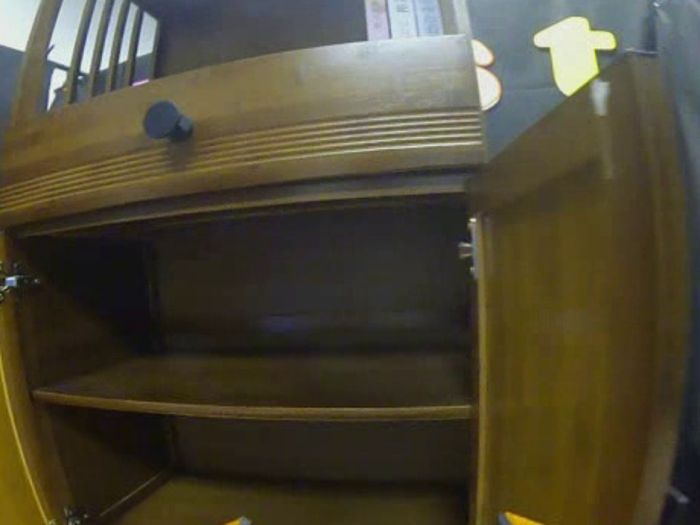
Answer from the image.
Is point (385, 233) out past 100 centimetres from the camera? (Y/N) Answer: N.
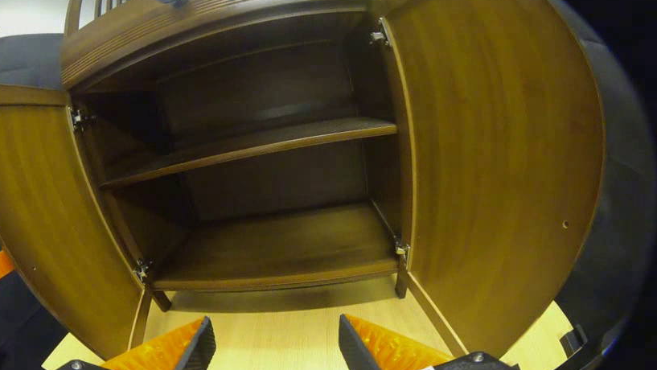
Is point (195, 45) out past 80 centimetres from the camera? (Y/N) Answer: N.
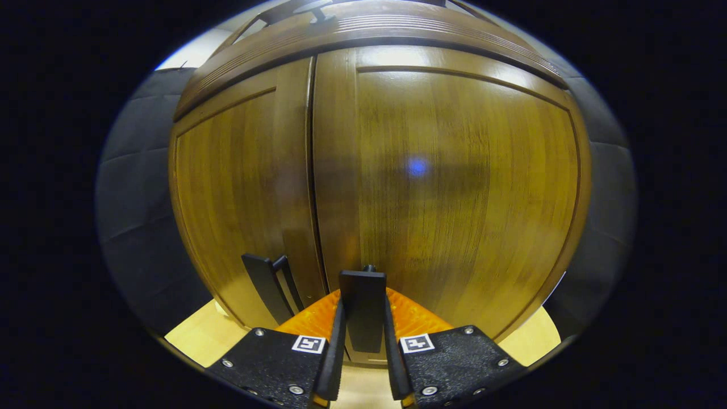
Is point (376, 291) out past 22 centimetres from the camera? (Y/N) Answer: N.
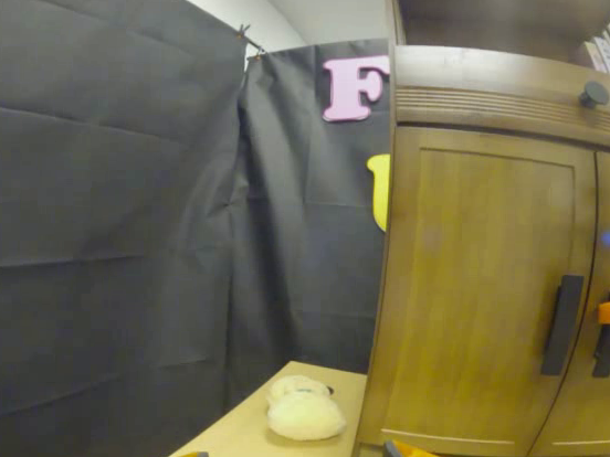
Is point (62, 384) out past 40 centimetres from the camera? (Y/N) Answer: Y.
